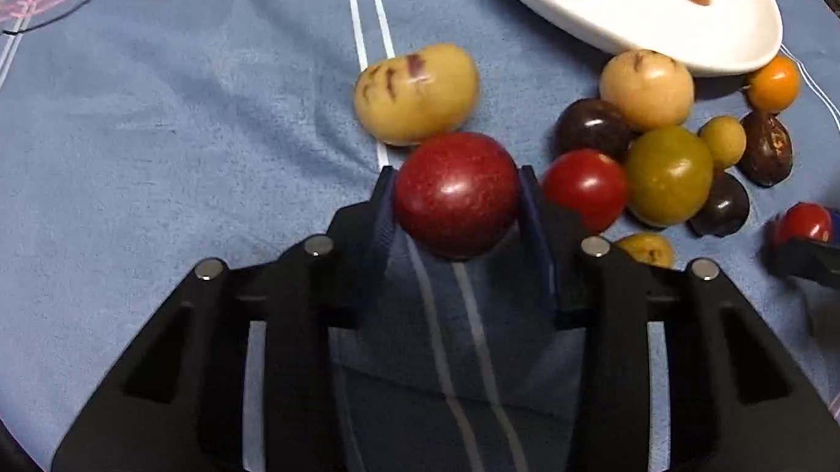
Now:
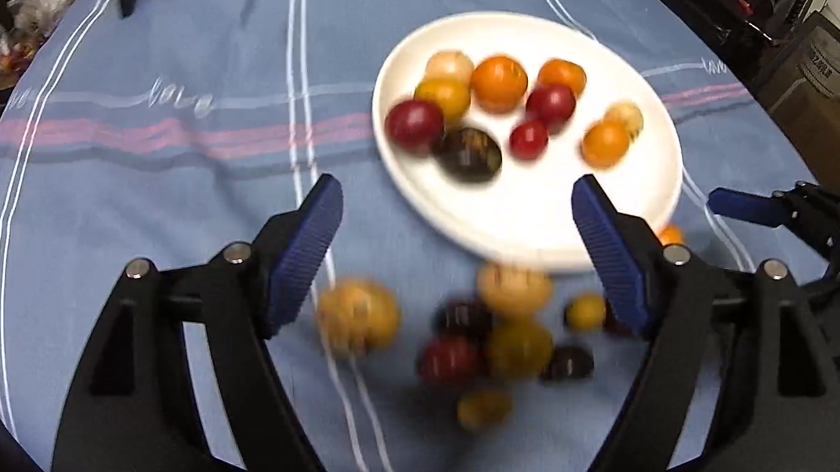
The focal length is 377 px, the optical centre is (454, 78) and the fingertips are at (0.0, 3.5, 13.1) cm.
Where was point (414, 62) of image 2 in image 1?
out of view
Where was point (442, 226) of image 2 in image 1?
[549, 8]
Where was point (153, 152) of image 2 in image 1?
out of view
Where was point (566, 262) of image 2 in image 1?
[699, 66]
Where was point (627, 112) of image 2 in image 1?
out of view
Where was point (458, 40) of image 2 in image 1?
out of view
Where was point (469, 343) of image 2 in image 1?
[608, 159]
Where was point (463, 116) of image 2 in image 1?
out of view
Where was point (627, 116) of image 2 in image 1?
out of view
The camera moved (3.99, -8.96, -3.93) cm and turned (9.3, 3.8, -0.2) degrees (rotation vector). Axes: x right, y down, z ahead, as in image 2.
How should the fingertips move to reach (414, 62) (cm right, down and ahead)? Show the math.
Same point in image 1: out of view, so can't triangulate
Estimated depth: about 31.4 cm
Right of the camera = (x - centre x) * depth / focal length = (414 - 454) * 31.4 / 377 = -3.3 cm
Down from the camera = (y - centre y) * depth / focal length = (62 - 78) * 31.4 / 377 = -1.3 cm
From the fingertips = (right, down, depth) - fingertips = (-3.3, -1.3, 31.4) - (0.0, 3.5, 13.1) = (-3.3, -4.8, 18.3) cm
Between the fingers? no
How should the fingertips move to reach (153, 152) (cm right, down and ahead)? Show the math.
Same point in image 1: out of view, so can't triangulate
Estimated depth: about 21.4 cm
Right of the camera: about -22.9 cm
Down from the camera: about 5.6 cm
From the fingertips = (right, down, depth) - fingertips = (-22.9, 5.6, 21.4) - (0.0, 3.5, 13.1) = (-22.9, 2.1, 8.3) cm
Between the fingers? no
